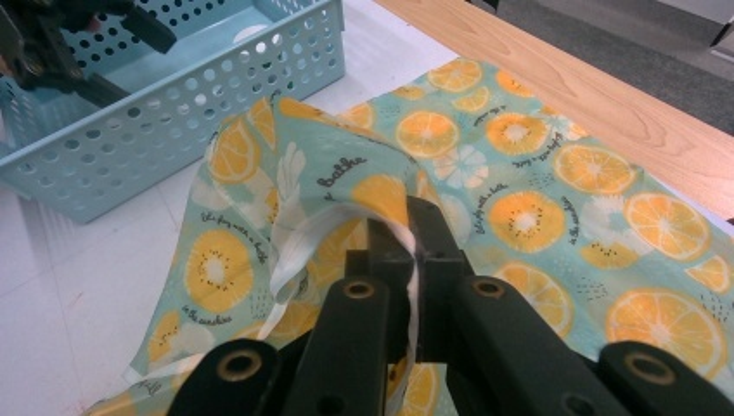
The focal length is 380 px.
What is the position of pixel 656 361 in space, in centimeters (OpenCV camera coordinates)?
(4.5, 2.4, 5.8)

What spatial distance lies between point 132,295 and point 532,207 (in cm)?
28.9

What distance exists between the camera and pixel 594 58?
1271mm

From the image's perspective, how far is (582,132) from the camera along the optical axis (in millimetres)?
290

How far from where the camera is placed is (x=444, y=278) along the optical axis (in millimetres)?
80

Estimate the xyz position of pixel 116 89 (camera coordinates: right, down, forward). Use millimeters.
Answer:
(-192, -91, 288)

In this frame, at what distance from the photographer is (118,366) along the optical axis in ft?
0.78

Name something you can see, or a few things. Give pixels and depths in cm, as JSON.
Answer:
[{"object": "basket wall", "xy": [173, 113], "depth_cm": 28.1}]

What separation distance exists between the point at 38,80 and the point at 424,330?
319 mm

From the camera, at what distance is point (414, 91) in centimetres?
33.6

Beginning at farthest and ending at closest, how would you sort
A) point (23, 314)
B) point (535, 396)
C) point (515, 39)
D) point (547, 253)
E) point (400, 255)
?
point (515, 39), point (23, 314), point (547, 253), point (400, 255), point (535, 396)

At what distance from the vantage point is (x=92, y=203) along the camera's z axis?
11.48 inches

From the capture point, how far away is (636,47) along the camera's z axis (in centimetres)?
127.2

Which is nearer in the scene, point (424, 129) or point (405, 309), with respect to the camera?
point (405, 309)

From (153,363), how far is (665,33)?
1716 millimetres

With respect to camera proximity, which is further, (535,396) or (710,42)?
(710,42)

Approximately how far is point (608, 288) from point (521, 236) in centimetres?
5.8

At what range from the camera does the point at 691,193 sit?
0.919 feet
